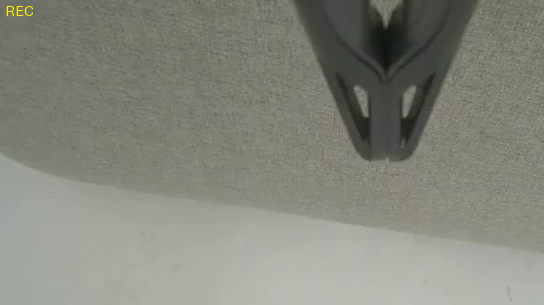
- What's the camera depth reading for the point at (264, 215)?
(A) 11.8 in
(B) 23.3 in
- (B)
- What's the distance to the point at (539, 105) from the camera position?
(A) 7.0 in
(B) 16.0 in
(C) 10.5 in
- (C)
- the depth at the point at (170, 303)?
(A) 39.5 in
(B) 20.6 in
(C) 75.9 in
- (B)
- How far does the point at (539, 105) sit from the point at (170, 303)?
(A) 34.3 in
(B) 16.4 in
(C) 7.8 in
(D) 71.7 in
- (B)
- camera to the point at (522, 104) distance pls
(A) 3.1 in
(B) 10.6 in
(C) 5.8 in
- (B)
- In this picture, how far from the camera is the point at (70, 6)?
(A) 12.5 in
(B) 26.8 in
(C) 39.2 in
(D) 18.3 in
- (A)
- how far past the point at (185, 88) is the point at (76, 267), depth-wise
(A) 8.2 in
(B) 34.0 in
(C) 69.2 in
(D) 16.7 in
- (A)
